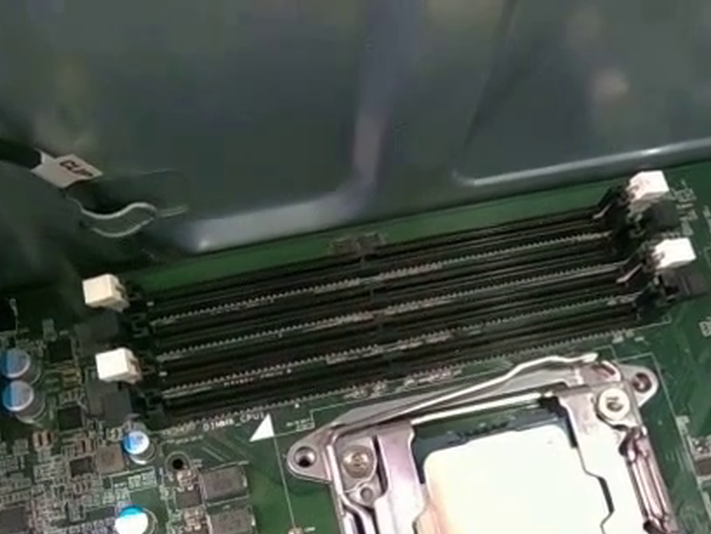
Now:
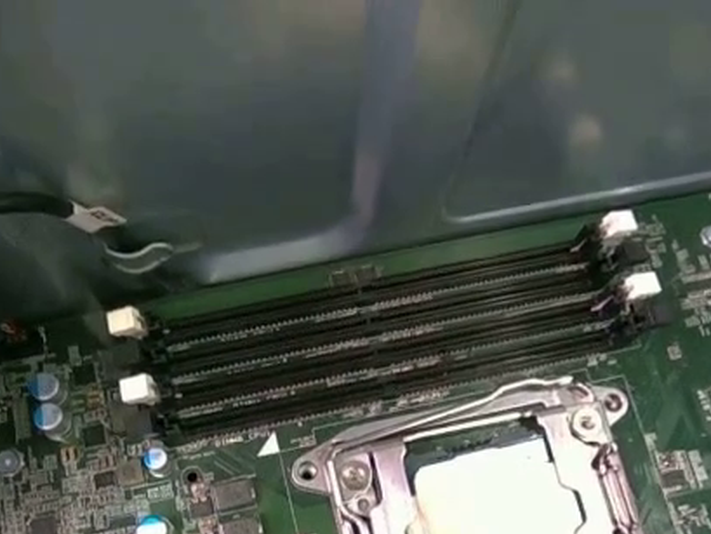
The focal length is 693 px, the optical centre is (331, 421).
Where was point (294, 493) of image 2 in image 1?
[291, 481]
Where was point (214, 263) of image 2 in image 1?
[203, 230]
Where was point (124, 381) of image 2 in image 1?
[101, 356]
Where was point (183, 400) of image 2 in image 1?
[168, 379]
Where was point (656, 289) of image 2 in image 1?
[689, 257]
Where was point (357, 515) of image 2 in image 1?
[359, 506]
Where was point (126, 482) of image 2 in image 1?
[104, 469]
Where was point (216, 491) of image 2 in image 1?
[204, 479]
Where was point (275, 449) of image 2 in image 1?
[269, 433]
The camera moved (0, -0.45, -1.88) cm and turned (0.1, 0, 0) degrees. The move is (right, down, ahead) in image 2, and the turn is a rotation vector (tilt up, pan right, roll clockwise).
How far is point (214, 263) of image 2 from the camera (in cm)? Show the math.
In image 1: (203, 230)
Lens distortion: small
Without the rotation = (203, 230) rotated by (-0.1, 0, 0) degrees = (203, 231)
Parallax in y = 231 - 263 = -32 px
Pixels from centre = 231 - 421 = -190 px
Depth = (focal length · move down - pixels from centre · move ahead) / parallax = (693 · (-0.45) - (-190) · (-1.88)) / (-32) = (-311.85 - 357.2) / (-32) = -669.05 / (-32) = 20.9 cm
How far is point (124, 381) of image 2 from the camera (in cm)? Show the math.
In image 1: (101, 356)
Lens distortion: small
Without the rotation = (101, 356) rotated by (-0.1, 0, 0) degrees = (101, 357)
Parallax in y = 357 - 381 = -24 px
Pixels from centre = 357 - 421 = -64 px
Depth = (focal length · move down - pixels from centre · move ahead) / parallax = (693 · (-0.45) - (-64) · (-1.88)) / (-24) = (-311.85 - 120.32) / (-24) = -432.17 / (-24) = 18.0 cm
